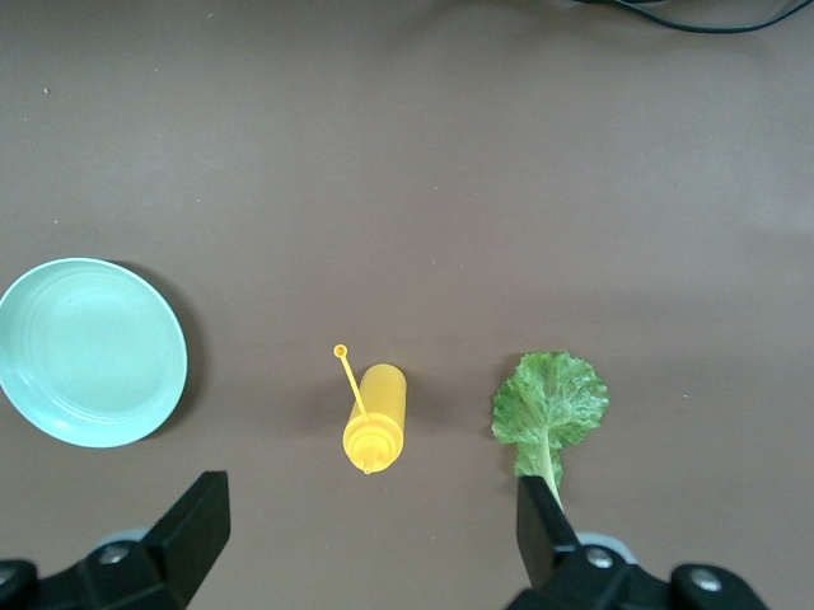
**Question:** If the photo were cut vertically halfway between the green lettuce leaf and the yellow bottle at (374, 431), would the yellow bottle at (374, 431) be on the left or right piece?
A: right
B: left
**Answer:** B: left

**Question:** Scanning the image from left to right, would you reach the green lettuce leaf after or before the gripper?
A: after
B: before
**Answer:** A: after

